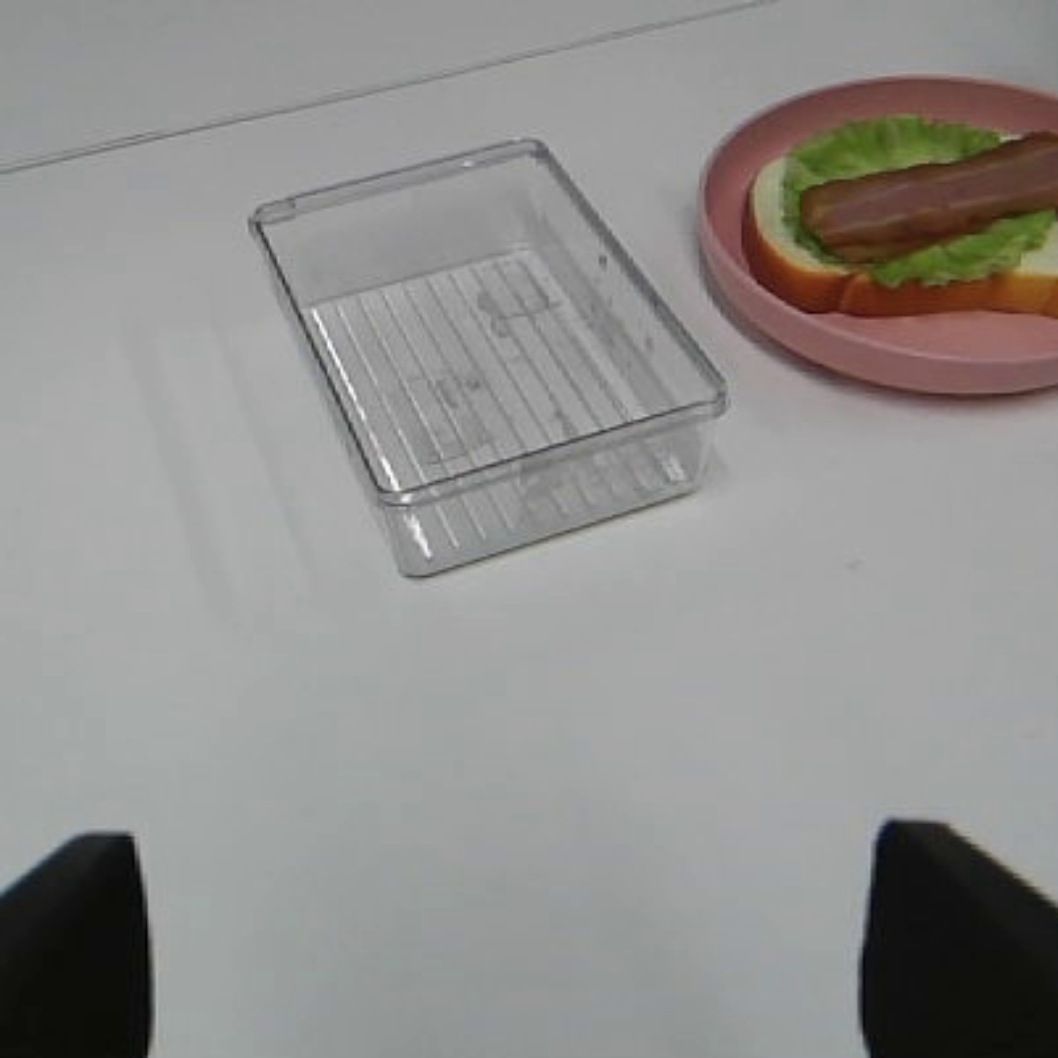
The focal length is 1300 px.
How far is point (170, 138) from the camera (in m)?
0.683
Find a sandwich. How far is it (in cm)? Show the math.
Location: (895, 212)
Endpoints: (747, 216), (1056, 216)
Size in pixels = 1056 − 747 = 309 px
Actual size ≈ 12.8 cm
Distance from the camera = focal length × actual size / size in pixels = 1300 × 12.8 / 309 = 53.9 cm
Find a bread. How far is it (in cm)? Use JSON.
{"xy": [1048, 283], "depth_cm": 54.0}
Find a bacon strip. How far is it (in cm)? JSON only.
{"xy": [1030, 172], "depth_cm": 56.2}
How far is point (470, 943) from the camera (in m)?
0.380
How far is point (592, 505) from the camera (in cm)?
48.3
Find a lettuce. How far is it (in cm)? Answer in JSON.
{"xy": [885, 143], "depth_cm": 59.6}
